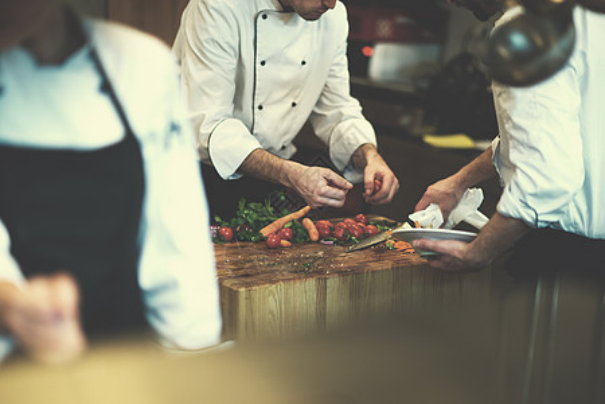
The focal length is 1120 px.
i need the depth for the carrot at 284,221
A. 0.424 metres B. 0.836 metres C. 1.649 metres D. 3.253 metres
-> D
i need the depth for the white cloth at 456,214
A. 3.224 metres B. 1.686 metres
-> A
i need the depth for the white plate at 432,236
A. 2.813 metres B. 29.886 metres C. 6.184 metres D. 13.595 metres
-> A
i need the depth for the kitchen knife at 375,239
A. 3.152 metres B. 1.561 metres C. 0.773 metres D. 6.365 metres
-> A
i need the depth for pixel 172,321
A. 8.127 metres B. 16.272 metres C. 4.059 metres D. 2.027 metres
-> D
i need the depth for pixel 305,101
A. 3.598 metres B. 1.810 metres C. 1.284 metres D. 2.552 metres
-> A
